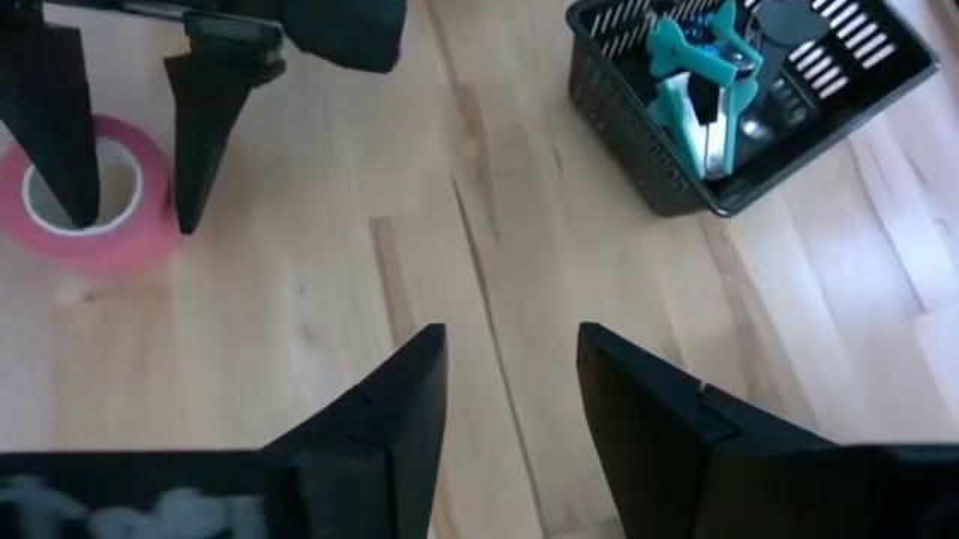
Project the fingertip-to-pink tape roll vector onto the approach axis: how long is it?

8.4 cm

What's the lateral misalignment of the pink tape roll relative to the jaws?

15.3 cm to the left

